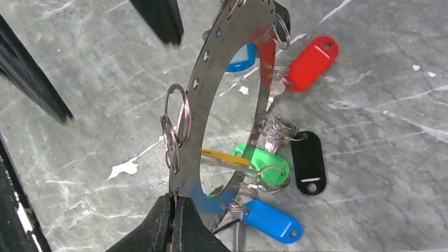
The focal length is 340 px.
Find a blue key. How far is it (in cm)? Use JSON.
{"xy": [272, 220], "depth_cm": 25.6}
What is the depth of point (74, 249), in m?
0.345
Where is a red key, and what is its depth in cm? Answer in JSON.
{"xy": [311, 62], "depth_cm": 24.7}
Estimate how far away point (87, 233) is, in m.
0.340
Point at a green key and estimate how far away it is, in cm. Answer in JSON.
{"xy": [260, 163], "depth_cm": 26.7}
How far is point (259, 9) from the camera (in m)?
0.159
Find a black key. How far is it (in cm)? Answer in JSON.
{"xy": [308, 163], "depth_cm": 25.8}
